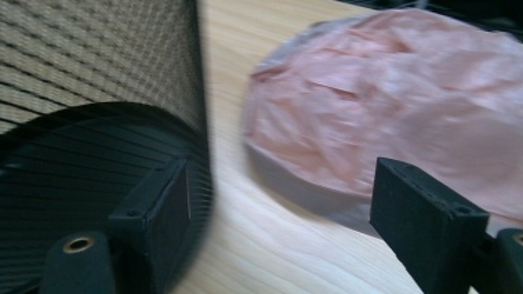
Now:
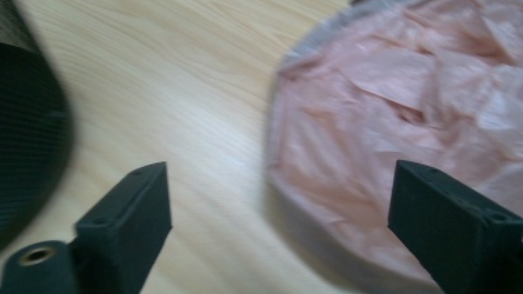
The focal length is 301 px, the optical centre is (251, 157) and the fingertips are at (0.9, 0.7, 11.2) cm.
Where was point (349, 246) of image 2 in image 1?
[302, 177]
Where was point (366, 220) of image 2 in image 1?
[314, 164]
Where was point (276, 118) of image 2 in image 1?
[249, 104]
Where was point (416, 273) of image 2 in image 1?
[349, 190]
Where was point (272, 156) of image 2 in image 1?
[246, 128]
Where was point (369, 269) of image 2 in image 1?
[317, 194]
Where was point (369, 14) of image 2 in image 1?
[321, 33]
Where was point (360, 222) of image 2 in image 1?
[311, 167]
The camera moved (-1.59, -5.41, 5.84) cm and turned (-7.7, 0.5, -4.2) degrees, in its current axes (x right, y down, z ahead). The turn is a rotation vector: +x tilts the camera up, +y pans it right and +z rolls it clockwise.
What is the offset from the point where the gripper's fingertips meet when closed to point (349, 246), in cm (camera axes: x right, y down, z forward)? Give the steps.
Match in image 1: (302, 177)
Lens distortion: small
With the camera's turn undone = (302, 177) rotated by (7.7, -0.5, 4.2) degrees = (299, 140)
Disparity in y = 140 − 246 = -106 px
Pixels from centre = 140 − 157 = -17 px
Depth = (focal length × move down − pixels from centre × move ahead) / disparity = (301 × (-5.41) − (-17) × 5.84) / (-106) = (-1628.41 − (-99.28)) / (-106) = -1529.13 / (-106) = 14.4 cm
Right of the camera = (x − centre x) × depth / focal length = (349 − 251) × 14.4 / 301 = 4.7 cm
Down from the camera = (y − centre y) × depth / focal length = (246 − 157) × 14.4 / 301 = 4.3 cm
From the fingertips = (right, down, depth) − fingertips = (4.7, 4.3, 14.4) − (0.9, 0.7, 11.2) = (3.8, 3.6, 3.2) cm
Between the fingers? no
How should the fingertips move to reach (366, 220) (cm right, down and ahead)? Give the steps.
Match in image 1: (314, 164)
Lens distortion: small
With the camera's turn undone = (314, 164) rotated by (7.7, -0.5, 4.2) degrees = (312, 128)
Disparity in y = 128 − 220 = -92 px
Pixels from centre = 128 − 157 = -29 px
Depth = (focal length × move down − pixels from centre × move ahead) / disparity = (301 × (-5.41) − (-29) × 5.84) / (-92) = (-1628.41 − (-169.36)) / (-92) = -1459.05 / (-92) = 15.9 cm
Right of the camera = (x − centre x) × depth / focal length = (366 − 251) × 15.9 / 301 = 6.1 cm
Down from the camera = (y − centre y) × depth / focal length = (220 − 157) × 15.9 / 301 = 3.3 cm
From the fingertips = (right, down, depth) − fingertips = (6.1, 3.3, 15.9) − (0.9, 0.7, 11.2) = (5.2, 2.6, 4.7) cm
Between the fingers? no
